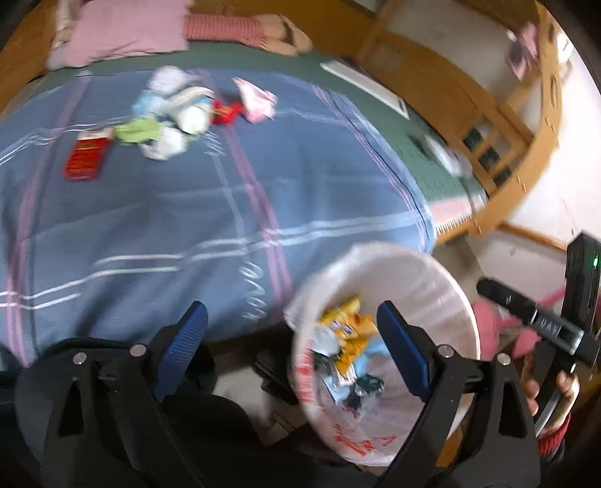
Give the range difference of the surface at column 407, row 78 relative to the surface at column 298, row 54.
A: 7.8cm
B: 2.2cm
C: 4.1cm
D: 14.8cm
D
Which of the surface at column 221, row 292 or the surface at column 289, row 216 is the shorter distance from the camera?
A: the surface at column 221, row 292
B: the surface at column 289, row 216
A
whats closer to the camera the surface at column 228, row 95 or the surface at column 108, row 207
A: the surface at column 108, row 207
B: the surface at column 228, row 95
A
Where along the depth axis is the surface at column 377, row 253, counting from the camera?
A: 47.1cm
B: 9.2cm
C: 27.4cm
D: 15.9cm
C
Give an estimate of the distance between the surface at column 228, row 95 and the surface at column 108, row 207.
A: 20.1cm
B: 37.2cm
B
